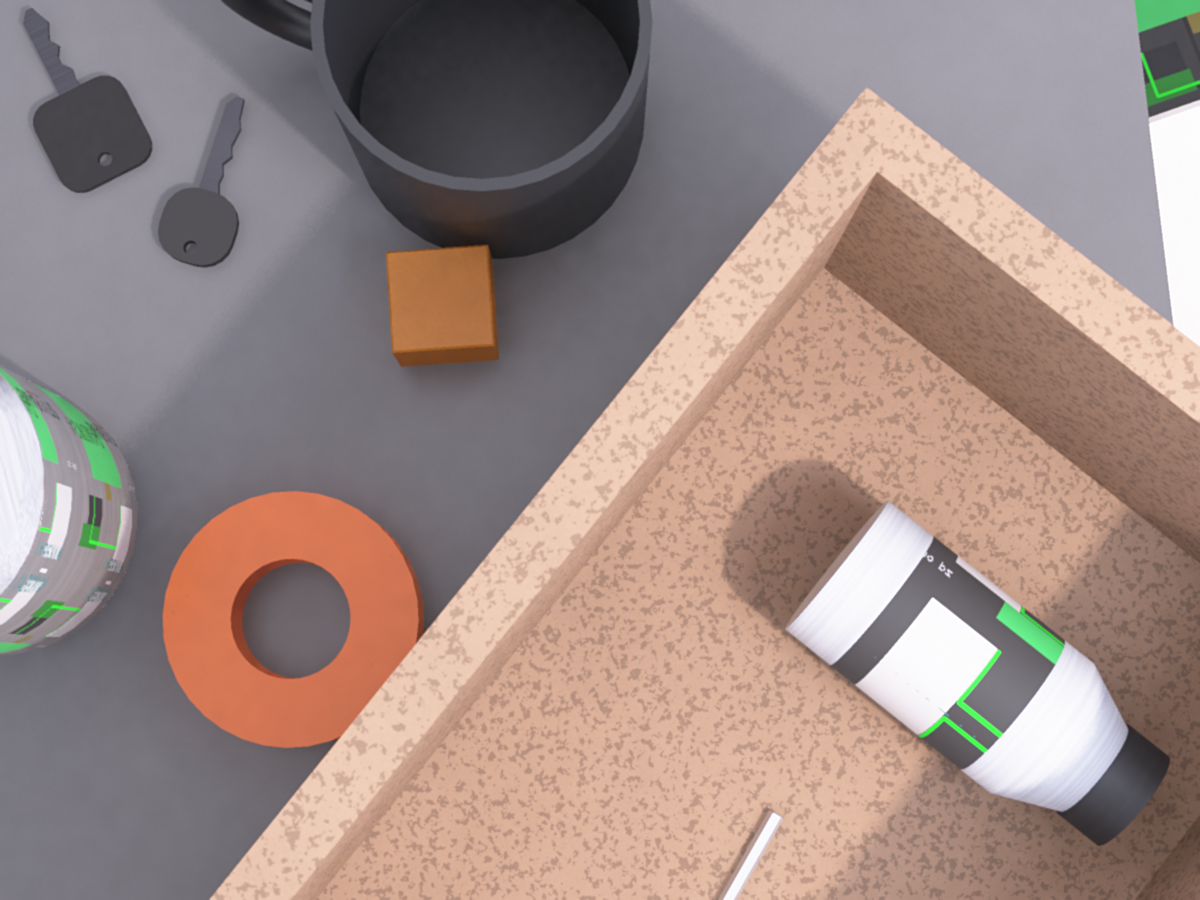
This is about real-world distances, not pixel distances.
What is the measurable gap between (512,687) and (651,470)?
84 millimetres

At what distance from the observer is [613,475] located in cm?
48.4

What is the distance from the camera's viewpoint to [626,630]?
597mm

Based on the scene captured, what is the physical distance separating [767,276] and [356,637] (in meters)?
0.164

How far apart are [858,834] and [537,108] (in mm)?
219

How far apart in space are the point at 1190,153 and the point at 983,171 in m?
0.059

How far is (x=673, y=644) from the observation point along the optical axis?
597 millimetres

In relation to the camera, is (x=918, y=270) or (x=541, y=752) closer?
(x=918, y=270)

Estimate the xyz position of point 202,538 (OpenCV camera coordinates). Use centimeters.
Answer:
(-10.6, 2.4, 58.4)

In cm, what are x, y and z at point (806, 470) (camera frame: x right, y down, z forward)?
(5.7, 0.6, 60.2)

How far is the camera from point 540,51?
61.3 centimetres

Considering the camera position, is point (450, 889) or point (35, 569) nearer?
point (35, 569)

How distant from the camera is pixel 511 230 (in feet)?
1.882

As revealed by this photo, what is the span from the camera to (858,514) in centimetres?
60.0

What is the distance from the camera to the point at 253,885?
1.558 ft

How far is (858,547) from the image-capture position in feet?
1.826
